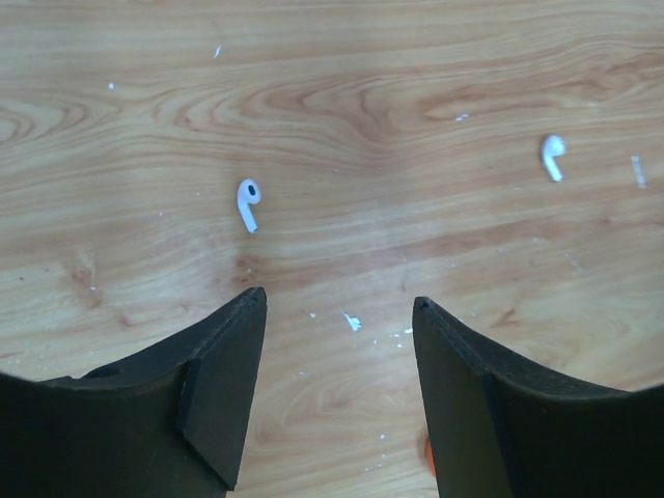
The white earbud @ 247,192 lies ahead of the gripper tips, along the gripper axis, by 106 millimeters.
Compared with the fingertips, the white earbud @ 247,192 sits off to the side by 58 millimeters to the left.
